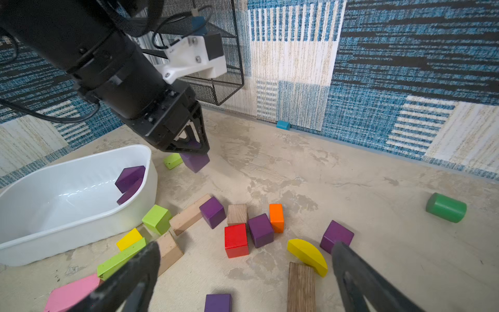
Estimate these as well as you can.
left or right the red cube near x=236, y=238:
left
sideways alignment to the dark purple cube near x=260, y=226:
0.019 meters right
